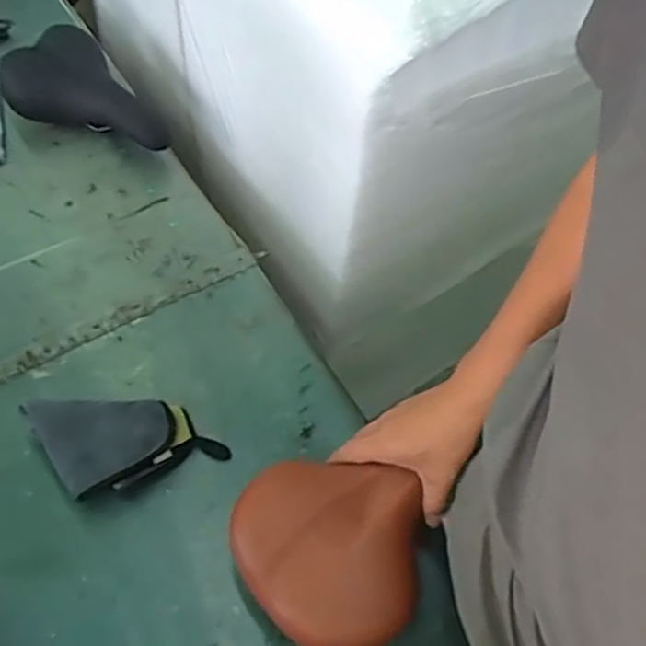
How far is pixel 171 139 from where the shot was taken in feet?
3.248

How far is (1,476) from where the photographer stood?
2.405 ft

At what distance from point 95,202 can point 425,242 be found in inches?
18.23

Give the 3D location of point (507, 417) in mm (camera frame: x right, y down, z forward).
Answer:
(124, 63, 452)

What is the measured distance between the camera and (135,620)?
0.656 meters

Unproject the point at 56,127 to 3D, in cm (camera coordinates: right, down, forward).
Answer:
(-39.5, -29.0, 99.7)

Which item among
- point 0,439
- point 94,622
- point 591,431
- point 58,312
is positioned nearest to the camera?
point 591,431

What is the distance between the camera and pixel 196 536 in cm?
70.6

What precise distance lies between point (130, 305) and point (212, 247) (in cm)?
13.1

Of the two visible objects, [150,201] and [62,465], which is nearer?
[62,465]

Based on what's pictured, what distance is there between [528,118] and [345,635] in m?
0.617

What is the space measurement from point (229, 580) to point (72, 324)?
36.4 cm

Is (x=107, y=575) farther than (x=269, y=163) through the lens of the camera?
No

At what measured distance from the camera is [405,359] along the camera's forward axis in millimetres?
1282

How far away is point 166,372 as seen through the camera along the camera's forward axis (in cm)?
80.1

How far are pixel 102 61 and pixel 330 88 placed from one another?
13.54 inches

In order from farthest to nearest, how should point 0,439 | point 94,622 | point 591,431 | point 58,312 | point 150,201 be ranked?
point 150,201 → point 58,312 → point 0,439 → point 94,622 → point 591,431

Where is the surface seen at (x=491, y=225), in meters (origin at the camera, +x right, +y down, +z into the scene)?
(0.262, -0.150, 1.043)

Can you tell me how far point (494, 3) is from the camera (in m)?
0.630

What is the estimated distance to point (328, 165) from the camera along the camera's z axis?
1.017 metres

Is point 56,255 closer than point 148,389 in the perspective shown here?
No

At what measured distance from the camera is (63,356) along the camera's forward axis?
800mm

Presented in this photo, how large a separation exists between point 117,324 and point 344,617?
1.485ft
